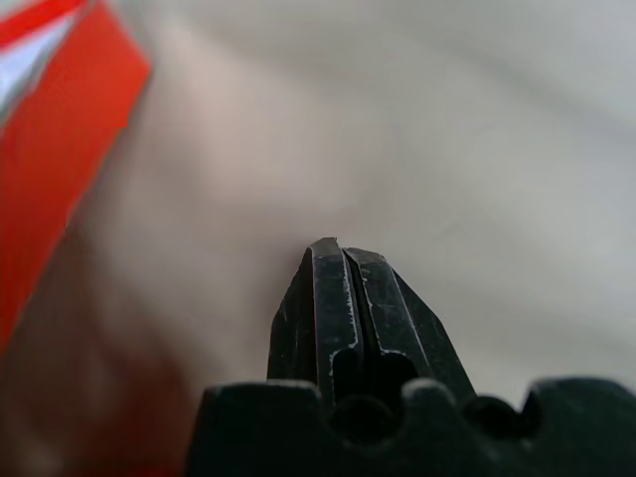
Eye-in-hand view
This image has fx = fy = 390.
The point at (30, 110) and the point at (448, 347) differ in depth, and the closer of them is the point at (448, 347).
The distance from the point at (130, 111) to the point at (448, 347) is 10.7 cm.
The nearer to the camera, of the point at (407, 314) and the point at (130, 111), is the point at (407, 314).
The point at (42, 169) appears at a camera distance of 10.8 cm.
